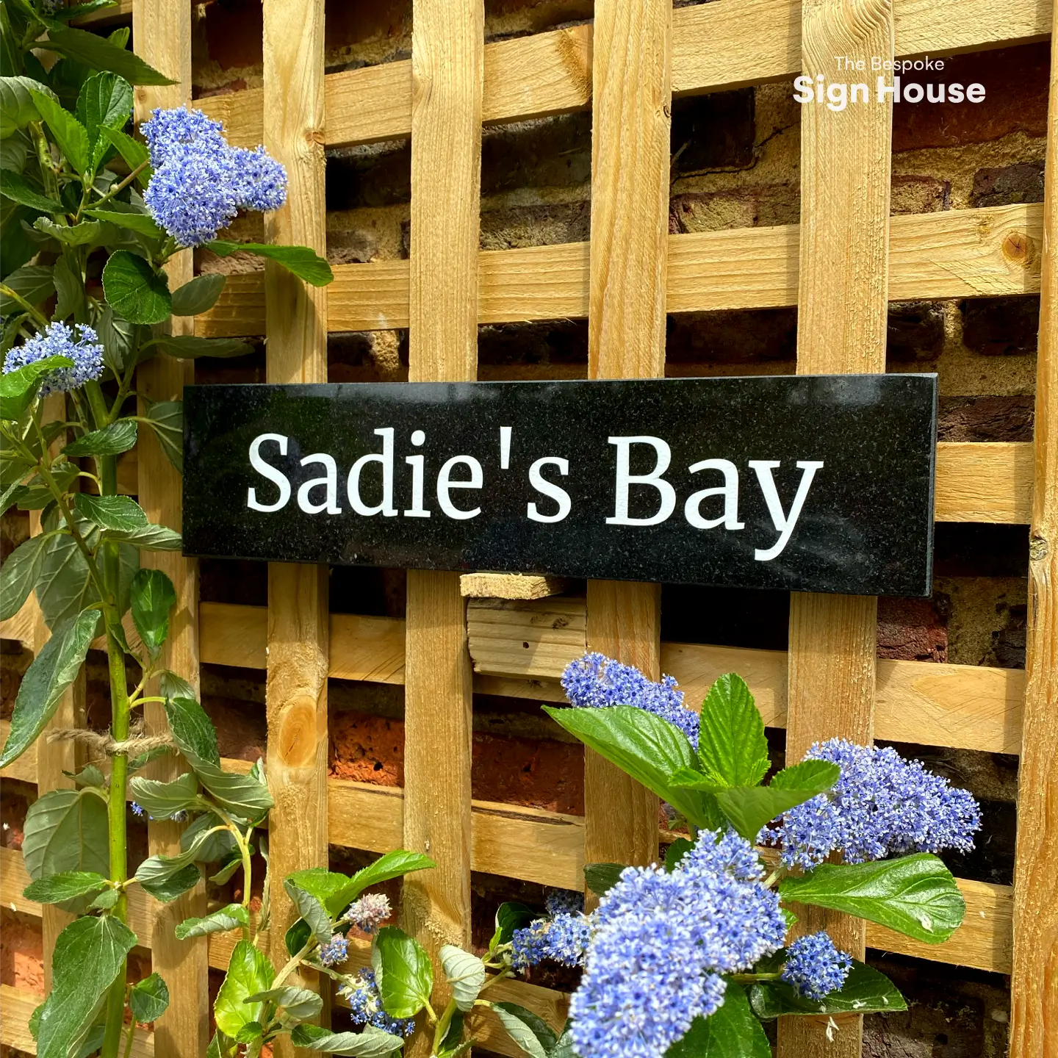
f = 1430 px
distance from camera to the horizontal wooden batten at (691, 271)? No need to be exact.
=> Approx. 29 in
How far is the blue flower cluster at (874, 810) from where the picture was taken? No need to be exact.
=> Approx. 25 in
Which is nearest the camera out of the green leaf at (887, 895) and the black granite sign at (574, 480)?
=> The green leaf
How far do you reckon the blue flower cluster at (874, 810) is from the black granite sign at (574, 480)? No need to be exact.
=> Approx. 9 in
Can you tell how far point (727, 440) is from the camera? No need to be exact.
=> Approx. 28 in
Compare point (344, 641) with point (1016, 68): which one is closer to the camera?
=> Point (1016, 68)
